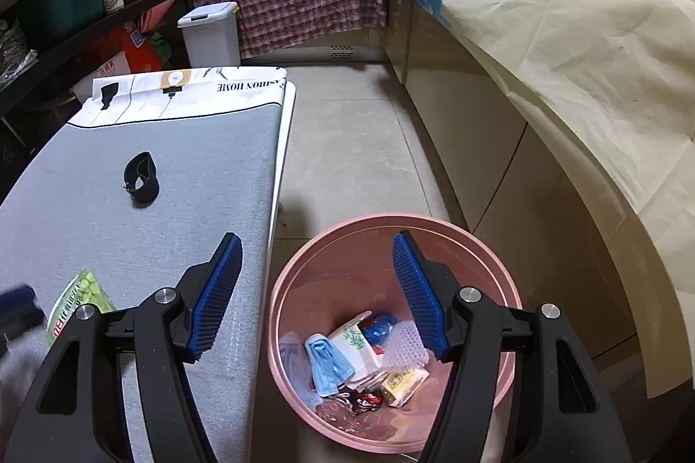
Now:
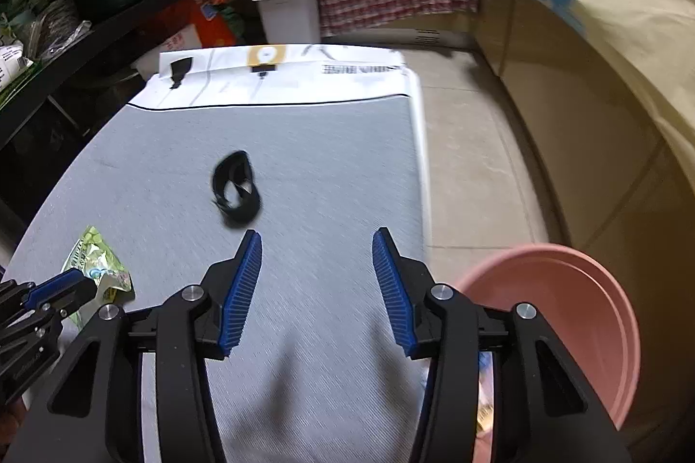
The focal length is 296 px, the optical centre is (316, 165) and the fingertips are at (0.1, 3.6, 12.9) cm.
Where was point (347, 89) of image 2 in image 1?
[233, 102]
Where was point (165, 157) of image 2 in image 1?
[94, 163]
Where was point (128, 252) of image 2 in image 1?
[65, 233]
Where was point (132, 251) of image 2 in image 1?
[68, 231]
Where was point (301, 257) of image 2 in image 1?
[181, 222]
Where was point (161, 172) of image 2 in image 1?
[91, 174]
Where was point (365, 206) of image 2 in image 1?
[226, 183]
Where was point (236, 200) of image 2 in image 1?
[139, 185]
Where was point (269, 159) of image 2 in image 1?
[167, 159]
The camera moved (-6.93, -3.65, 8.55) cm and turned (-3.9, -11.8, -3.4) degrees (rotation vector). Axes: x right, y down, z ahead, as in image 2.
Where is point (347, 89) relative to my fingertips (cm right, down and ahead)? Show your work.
Match in image 1: (233, 102)
Lens distortion: too large to triangulate
Estimated depth ≈ 35.7 cm
Right of the camera ≈ 3.8 cm
Down from the camera ≈ -9.4 cm
Offset = (right, down, depth) − fingertips = (3.8, -9.4, 35.7) − (0.1, 3.6, 12.9) = (3.7, -13.0, 22.8) cm
Between the fingers? no
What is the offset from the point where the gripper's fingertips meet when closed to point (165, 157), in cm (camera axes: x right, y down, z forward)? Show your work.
Match in image 1: (94, 163)
Lens distortion: too large to triangulate
Estimated depth ≈ 31.9 cm
Right of the camera ≈ -17.9 cm
Down from the camera ≈ -0.9 cm
Offset = (right, down, depth) − fingertips = (-17.9, -0.9, 31.9) − (0.1, 3.6, 12.9) = (-18.0, -4.5, 19.0) cm
Between the fingers? no
